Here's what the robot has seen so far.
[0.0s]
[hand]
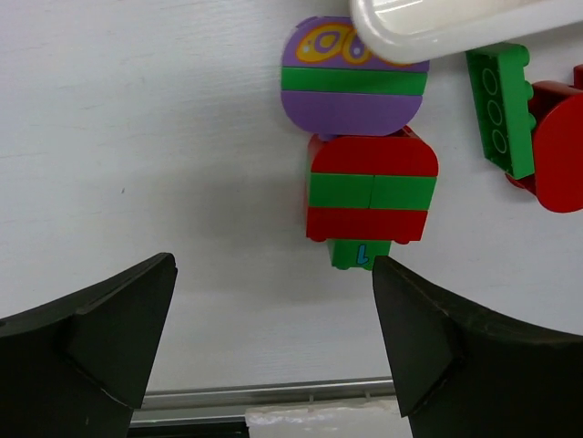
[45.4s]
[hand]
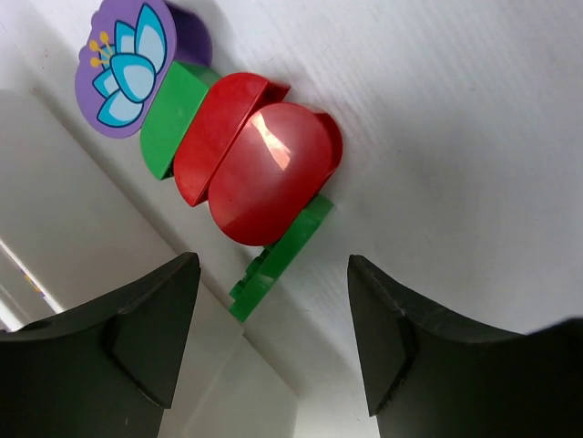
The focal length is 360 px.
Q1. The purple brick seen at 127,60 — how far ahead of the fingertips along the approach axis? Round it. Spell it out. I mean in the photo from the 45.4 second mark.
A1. six centimetres

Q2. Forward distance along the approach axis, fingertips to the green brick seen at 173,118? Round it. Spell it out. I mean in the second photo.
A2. five centimetres

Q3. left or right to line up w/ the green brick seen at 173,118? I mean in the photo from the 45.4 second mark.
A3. left

